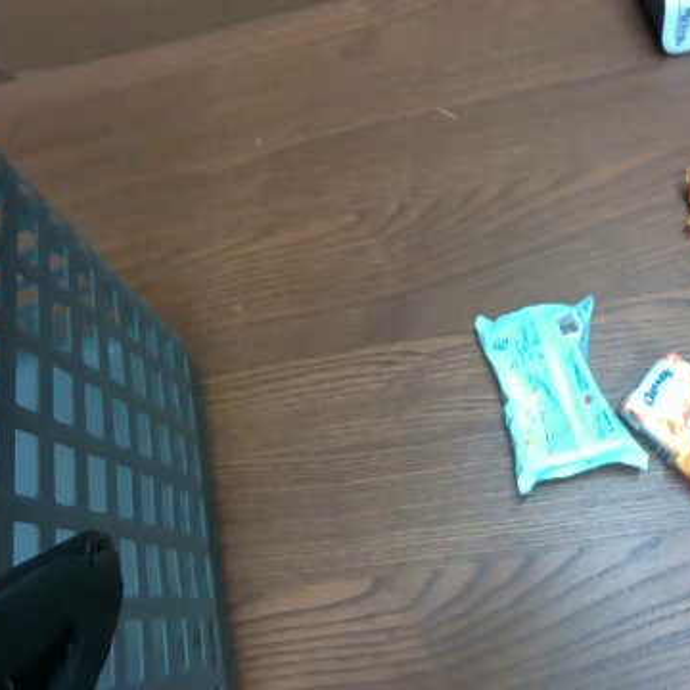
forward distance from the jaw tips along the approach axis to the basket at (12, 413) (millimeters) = 130
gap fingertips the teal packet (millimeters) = 309
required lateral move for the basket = left
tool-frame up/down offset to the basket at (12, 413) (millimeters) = down: 55
